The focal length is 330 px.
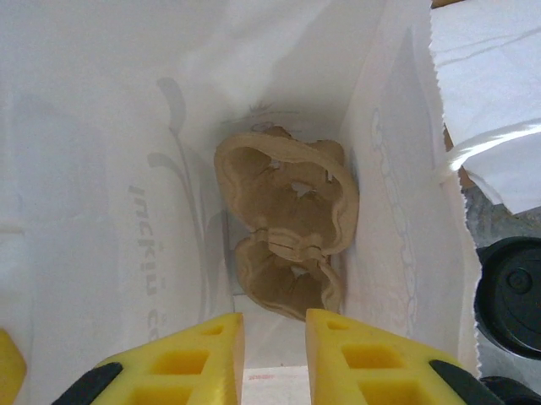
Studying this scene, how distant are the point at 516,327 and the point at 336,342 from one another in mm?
229

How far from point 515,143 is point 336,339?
36.4 centimetres

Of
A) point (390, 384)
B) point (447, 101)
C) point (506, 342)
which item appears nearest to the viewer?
point (390, 384)

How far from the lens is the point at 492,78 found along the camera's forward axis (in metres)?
0.351

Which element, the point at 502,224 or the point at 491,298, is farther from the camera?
the point at 502,224

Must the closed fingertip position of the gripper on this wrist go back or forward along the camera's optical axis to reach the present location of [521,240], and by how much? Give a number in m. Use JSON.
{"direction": "forward", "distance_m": 0.151}

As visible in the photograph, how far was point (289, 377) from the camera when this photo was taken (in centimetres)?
34.6

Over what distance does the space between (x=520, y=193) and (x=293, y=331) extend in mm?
250

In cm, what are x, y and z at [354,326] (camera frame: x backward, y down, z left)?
(-7.9, 3.0, -2.0)

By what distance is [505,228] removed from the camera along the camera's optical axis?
1.160ft

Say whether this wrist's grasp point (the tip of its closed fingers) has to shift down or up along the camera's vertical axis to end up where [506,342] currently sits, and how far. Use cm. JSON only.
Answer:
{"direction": "down", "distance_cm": 6.6}

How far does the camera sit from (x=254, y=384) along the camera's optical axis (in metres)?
0.348

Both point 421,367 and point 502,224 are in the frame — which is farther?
point 502,224

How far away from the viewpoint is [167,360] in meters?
0.070

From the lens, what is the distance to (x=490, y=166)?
0.311 meters

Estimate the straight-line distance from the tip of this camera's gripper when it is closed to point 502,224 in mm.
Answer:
361

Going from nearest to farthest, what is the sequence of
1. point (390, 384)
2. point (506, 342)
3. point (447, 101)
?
point (390, 384) → point (506, 342) → point (447, 101)

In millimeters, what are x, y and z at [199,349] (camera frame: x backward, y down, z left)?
(-71, 32, 16)

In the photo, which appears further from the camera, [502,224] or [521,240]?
[502,224]

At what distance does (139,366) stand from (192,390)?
0.53 inches

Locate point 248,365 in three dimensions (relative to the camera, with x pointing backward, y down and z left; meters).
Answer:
(-0.351, 0.174, 0.024)

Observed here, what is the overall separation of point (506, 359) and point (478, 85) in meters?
0.288

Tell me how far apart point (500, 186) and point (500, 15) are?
0.701ft

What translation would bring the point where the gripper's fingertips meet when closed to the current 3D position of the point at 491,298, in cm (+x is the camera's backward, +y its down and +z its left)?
(-14.4, 3.4, -15.8)

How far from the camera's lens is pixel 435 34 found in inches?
14.30

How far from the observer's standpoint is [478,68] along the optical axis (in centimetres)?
35.4

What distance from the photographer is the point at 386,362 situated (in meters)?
0.070
